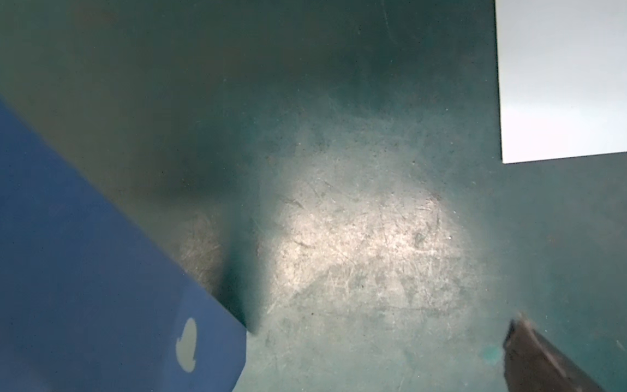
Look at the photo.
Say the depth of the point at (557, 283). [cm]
21.4cm.

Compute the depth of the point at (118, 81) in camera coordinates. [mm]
200mm.

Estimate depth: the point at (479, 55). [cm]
18.2cm.

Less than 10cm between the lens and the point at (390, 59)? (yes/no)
No.

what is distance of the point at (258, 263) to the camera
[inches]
8.8in.

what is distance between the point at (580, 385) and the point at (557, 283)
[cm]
16.3cm.

